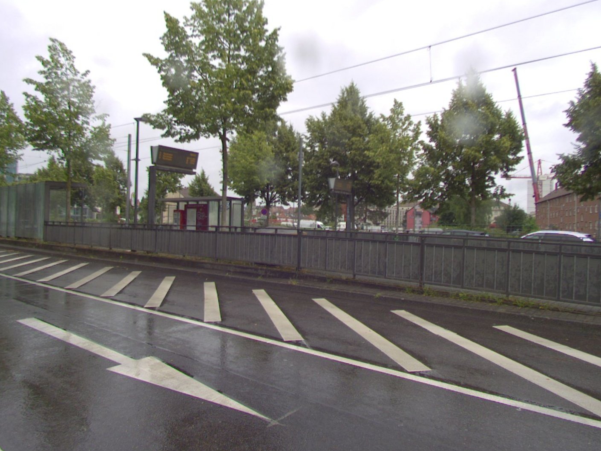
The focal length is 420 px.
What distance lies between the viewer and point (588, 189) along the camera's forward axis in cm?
2722

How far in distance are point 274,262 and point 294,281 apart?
0.95 metres

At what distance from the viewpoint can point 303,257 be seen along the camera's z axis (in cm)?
958

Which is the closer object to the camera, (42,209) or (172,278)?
(172,278)

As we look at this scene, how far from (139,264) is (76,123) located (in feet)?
27.0

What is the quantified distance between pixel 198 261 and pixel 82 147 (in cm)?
979

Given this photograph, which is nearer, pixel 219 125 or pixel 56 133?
pixel 219 125

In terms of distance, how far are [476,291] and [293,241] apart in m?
3.96

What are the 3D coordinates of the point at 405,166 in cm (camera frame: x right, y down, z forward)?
(486, -266, 1999)

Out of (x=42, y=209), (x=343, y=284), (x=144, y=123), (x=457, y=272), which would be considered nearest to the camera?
(x=457, y=272)

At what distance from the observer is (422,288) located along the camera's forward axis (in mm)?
7759

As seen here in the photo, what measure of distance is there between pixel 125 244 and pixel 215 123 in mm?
5980

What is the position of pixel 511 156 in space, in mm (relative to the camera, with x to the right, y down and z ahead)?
(14754, -4699, 30378)

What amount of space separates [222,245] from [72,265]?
19.8ft

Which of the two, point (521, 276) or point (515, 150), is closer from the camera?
point (521, 276)

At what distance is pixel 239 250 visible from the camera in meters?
10.8

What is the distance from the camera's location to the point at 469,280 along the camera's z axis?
7.38 meters

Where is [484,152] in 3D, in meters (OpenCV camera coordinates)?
(12.46, -4.84, 29.34)

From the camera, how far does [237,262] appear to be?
11.2 meters

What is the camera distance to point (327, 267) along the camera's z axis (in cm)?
914

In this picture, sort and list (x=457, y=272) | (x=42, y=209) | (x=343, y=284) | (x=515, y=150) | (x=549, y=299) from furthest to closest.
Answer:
1. (x=515, y=150)
2. (x=42, y=209)
3. (x=343, y=284)
4. (x=457, y=272)
5. (x=549, y=299)

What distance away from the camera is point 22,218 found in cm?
1997

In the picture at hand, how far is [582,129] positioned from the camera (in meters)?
25.7
